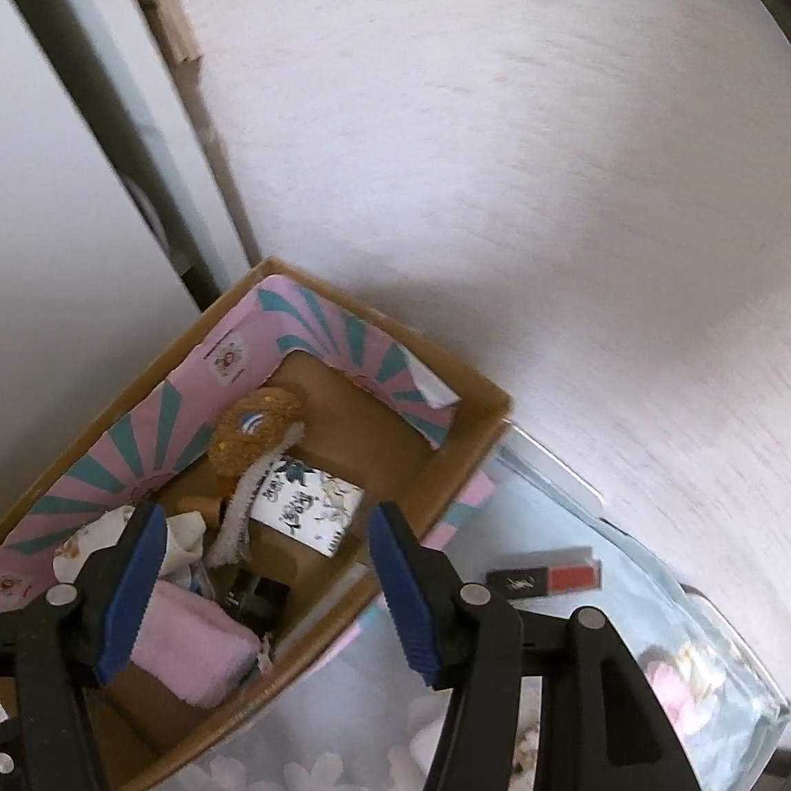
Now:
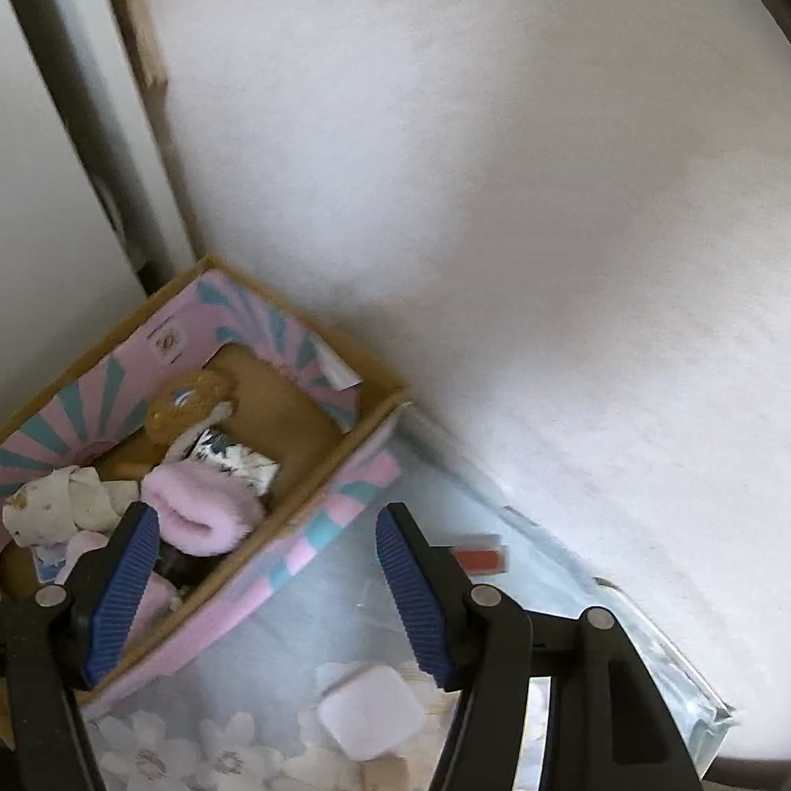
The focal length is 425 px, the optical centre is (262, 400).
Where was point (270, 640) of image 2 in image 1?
[361, 681]
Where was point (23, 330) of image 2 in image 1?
[59, 360]
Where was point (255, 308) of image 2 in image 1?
[328, 316]
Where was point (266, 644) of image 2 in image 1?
[355, 682]
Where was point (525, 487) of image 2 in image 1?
[625, 500]
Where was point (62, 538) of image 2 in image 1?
hidden
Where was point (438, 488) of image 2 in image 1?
[531, 501]
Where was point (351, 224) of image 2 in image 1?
[443, 216]
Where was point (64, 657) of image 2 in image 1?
on the gripper
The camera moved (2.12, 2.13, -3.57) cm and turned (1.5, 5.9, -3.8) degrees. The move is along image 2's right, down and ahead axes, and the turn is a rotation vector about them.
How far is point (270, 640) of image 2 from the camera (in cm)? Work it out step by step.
Match in image 1: (361, 681)
Lens distortion: too large to triangulate
Depth ≈ 25.7 cm
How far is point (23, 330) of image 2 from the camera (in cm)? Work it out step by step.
Match in image 1: (59, 360)
Lens distortion: too large to triangulate
Depth ≈ 25.1 cm
